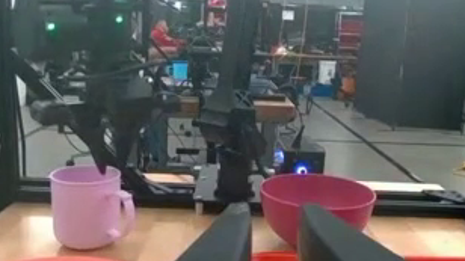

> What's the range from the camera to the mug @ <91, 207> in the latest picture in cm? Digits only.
61.6
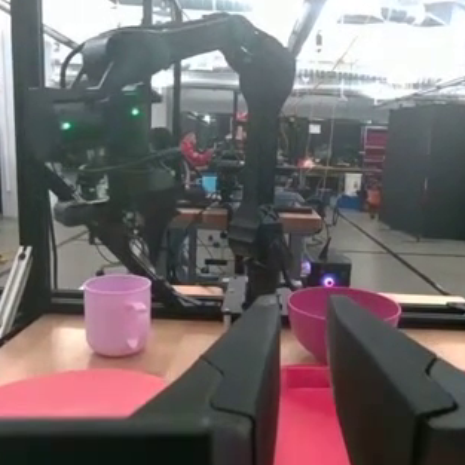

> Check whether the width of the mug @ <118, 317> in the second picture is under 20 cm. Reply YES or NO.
YES
